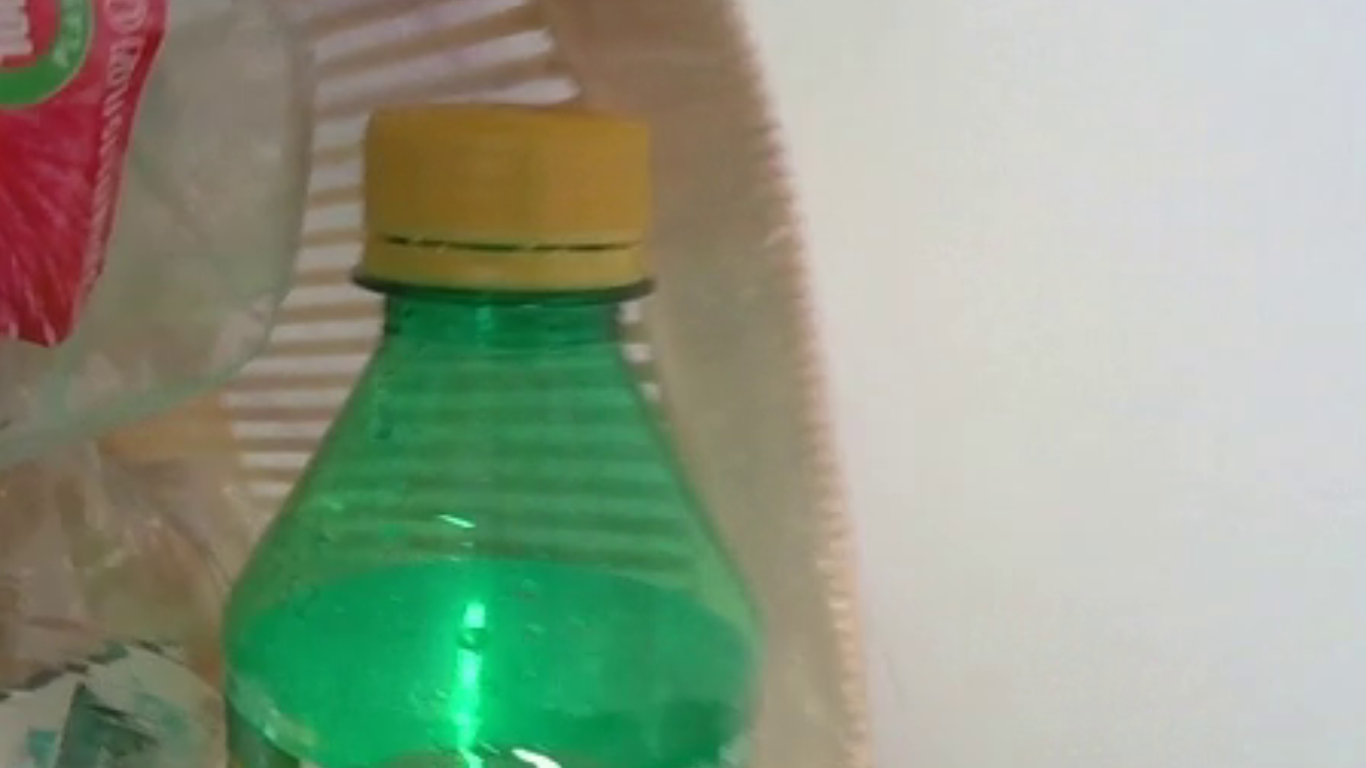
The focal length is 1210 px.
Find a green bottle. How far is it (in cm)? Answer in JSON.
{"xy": [498, 693], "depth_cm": 11.8}
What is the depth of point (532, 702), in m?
0.119
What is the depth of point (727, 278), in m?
0.145
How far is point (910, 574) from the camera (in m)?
0.569
